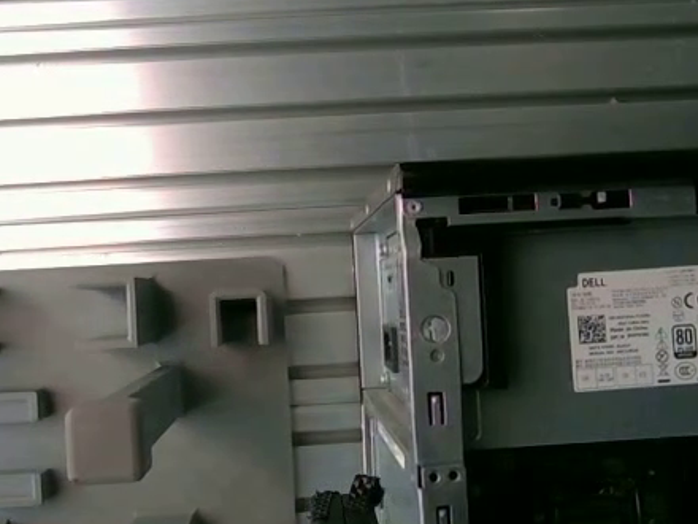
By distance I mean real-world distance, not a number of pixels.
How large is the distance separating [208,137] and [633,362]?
262 millimetres

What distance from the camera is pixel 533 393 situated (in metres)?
0.229

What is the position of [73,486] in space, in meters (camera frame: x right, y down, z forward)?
(-0.161, 0.132, 0.353)

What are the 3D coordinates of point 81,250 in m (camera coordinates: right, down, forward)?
(-0.161, -0.007, 0.368)

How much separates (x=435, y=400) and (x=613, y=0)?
316 mm

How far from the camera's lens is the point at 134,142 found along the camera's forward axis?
374 millimetres

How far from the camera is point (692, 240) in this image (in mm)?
237

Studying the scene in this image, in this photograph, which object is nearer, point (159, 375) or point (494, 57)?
point (159, 375)

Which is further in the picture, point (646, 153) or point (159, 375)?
point (159, 375)

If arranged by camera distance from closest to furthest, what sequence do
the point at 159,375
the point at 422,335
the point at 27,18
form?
the point at 422,335, the point at 159,375, the point at 27,18

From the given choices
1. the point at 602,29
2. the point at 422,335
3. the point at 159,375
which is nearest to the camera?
the point at 422,335

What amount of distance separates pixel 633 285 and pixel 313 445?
214 mm

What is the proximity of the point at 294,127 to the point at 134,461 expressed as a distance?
0.741ft

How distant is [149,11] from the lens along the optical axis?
0.378m

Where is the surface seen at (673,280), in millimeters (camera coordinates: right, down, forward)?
(117, 7, 236)

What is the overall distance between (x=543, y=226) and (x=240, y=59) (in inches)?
9.15

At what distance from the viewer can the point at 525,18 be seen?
40.0cm

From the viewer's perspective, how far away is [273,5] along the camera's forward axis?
38.6 cm

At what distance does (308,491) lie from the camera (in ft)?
1.225

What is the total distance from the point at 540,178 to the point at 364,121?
184 mm

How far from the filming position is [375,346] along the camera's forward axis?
369 mm

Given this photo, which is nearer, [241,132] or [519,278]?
[519,278]

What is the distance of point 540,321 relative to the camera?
9.07 inches
